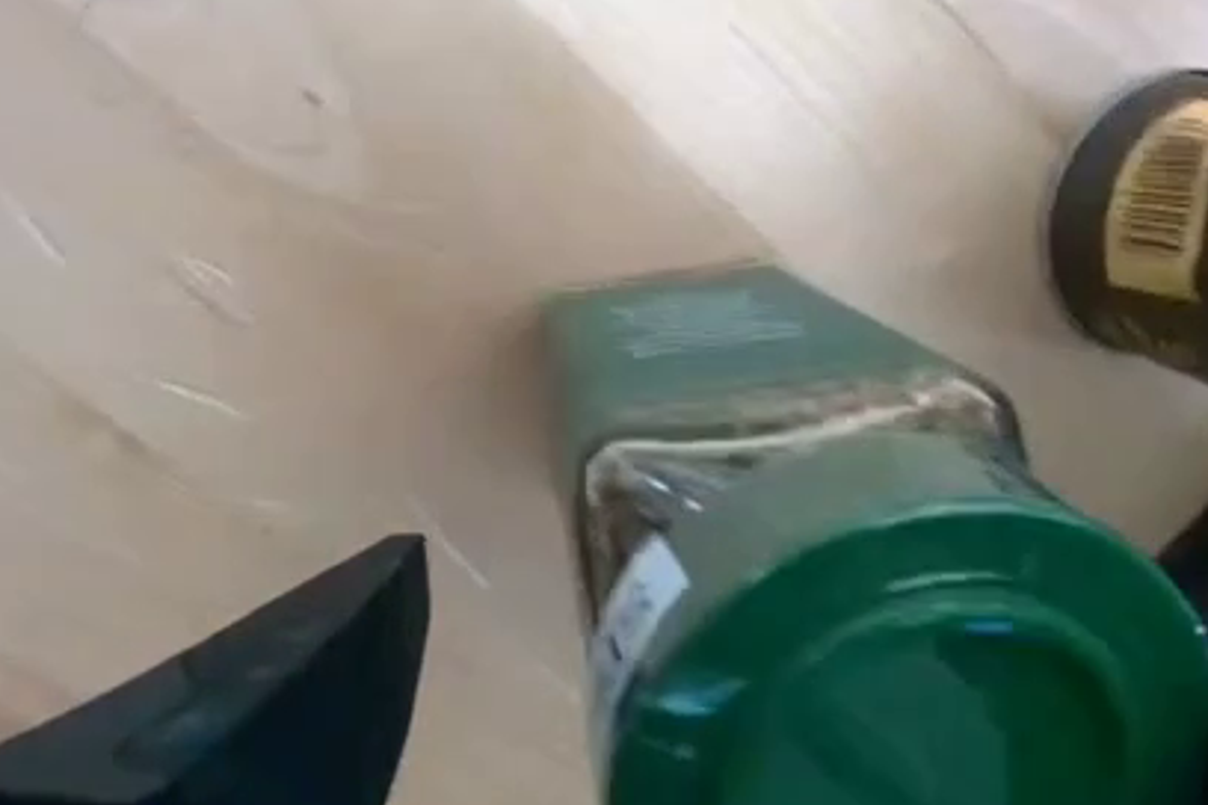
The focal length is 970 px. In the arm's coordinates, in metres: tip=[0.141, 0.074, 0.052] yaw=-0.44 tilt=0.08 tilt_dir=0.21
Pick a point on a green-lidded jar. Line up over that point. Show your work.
Green-lidded jar: pixel (907, 688)
Going straight down, the gripper lands at: (724, 580)
Error right in the picture ~ 0.006 m
Error up in the picture ~ 0.013 m (as if seen from straight overhead; perspective puts the point's pixel below the landing spot)
Picture right, in the arm's axes = (cos(yaw), sin(yaw)) = (cos(-0.44), sin(-0.44)) = (0.905, -0.426)
Picture up, in the arm's axes = (-sin(yaw), cos(yaw)) = (0.426, 0.905)
Move = error right * picture right + error up * picture up = 0.006 * (0.905, -0.426) + 0.013 * (0.426, 0.905) = (0.011, 0.009) m
New position = tip + move = (0.141, 0.074) + (0.011, 0.009) = (0.152, 0.083) m
Distance to move = sqrt(0.011**2 + 0.009**2) = 0.014 m
Lined up to begin with (within 0.02 m)? 0.014 < 0.02, so yes
